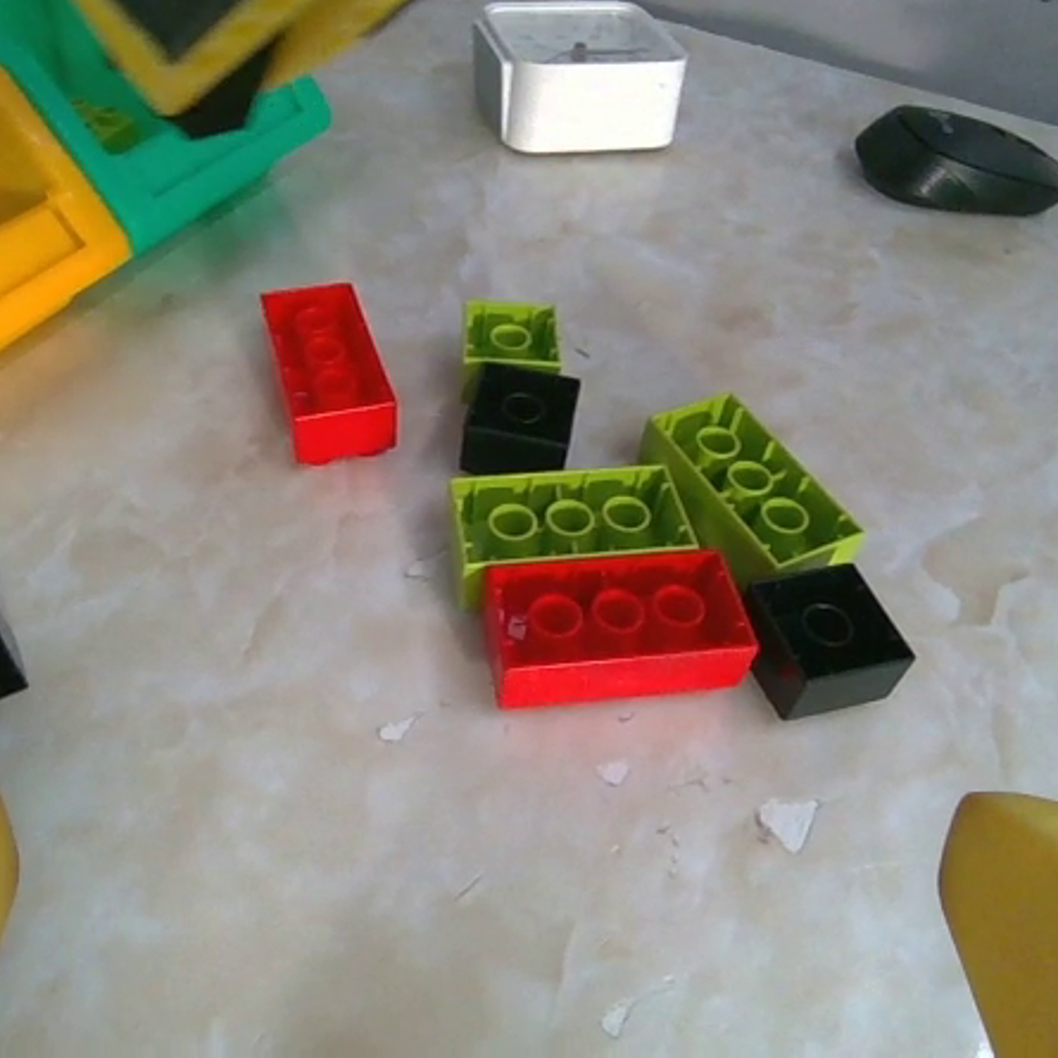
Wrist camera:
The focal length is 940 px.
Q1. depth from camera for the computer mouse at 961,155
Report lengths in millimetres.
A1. 413 millimetres.

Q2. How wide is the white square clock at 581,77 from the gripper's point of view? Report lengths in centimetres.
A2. 9.6 centimetres.

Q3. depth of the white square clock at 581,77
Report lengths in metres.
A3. 0.413 metres.

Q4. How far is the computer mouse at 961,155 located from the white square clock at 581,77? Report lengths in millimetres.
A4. 173 millimetres.

